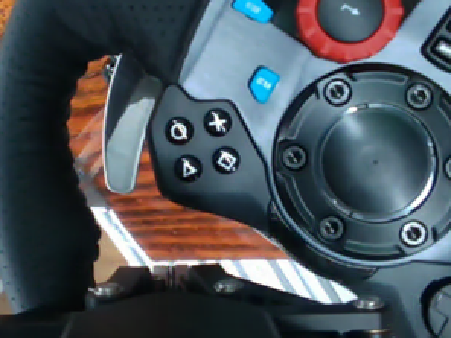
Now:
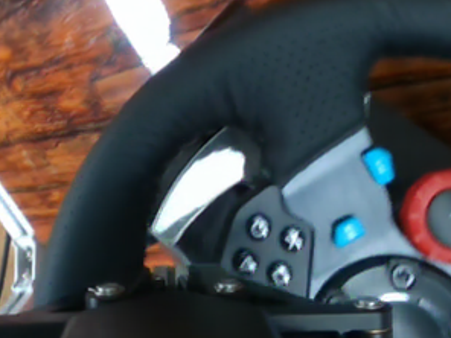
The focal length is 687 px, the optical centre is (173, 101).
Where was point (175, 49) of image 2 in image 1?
out of view
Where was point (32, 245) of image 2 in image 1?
hidden
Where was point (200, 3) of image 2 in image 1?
out of view
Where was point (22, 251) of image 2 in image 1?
hidden
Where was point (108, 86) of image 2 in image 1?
out of view
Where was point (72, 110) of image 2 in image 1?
out of view
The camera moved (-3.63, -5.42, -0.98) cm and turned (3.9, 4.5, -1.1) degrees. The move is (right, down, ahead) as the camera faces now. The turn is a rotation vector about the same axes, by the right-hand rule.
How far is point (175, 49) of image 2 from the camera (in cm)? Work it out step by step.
Match in image 1: out of view, so can't triangulate
Depth ≈ 44.1 cm
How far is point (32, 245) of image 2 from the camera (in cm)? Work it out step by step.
Match in image 1: hidden, so can't triangulate
Depth ≈ 63.4 cm
